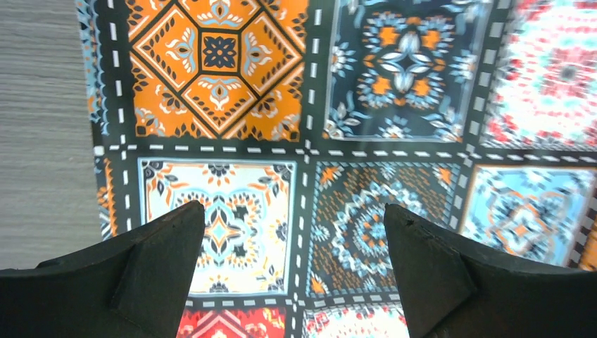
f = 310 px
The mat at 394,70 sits 7.7 inches from the camera.
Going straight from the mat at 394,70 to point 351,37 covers 1.4 inches.
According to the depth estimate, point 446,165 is 8.6 inches from the camera.
